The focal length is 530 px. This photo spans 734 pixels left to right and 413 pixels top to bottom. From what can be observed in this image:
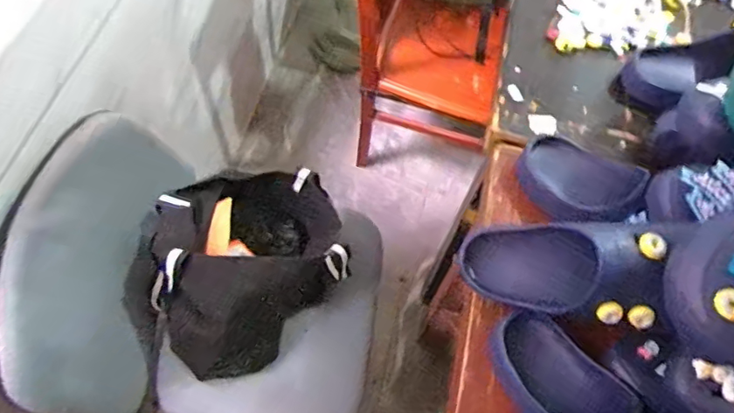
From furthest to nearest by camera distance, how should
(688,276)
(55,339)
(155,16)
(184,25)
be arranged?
(184,25)
(155,16)
(55,339)
(688,276)

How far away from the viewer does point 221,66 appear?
1.475 metres

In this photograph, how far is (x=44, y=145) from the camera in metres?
0.847

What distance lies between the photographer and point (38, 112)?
0.804 metres

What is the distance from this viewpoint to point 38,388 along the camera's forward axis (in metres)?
0.713

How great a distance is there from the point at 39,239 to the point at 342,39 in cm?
142.1

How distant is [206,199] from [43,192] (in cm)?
24.3

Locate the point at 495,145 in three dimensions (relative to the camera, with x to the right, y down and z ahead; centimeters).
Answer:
(18.4, -8.7, 75.3)

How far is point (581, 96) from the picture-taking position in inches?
31.16

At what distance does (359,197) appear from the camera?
164.3 cm

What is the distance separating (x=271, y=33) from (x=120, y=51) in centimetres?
88.0

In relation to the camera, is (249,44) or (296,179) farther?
(249,44)

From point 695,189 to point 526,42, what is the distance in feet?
1.239

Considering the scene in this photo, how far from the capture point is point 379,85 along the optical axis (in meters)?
1.364

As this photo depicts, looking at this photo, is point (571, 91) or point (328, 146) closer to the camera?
point (571, 91)

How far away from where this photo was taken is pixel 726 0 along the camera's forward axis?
88.6cm

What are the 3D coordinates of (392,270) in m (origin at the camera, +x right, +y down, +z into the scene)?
(0.072, 0.180, 1.474)

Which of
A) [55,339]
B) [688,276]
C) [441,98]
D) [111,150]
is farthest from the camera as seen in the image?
[441,98]

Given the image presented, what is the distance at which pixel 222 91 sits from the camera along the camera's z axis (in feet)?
4.981

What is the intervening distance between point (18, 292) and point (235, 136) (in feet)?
3.517

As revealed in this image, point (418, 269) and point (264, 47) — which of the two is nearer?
point (418, 269)

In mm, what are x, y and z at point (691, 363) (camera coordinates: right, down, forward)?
(311, 150, 503)

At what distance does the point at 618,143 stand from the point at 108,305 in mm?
780
